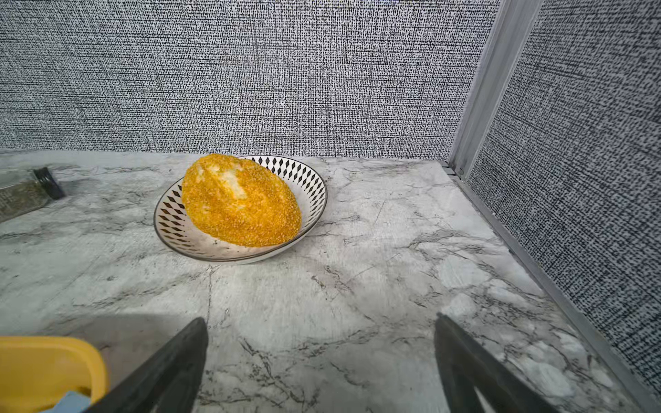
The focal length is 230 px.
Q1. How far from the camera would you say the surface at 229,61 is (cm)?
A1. Roughly 41.2 cm.

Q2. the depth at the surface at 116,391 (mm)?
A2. Looks like 61 mm.

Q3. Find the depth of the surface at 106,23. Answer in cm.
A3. Looks like 38.7 cm.

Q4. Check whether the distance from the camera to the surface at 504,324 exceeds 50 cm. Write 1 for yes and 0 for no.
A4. 0

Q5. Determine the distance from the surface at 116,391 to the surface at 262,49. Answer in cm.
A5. ~45.2 cm

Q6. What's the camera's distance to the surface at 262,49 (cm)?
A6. That's 40.2 cm.

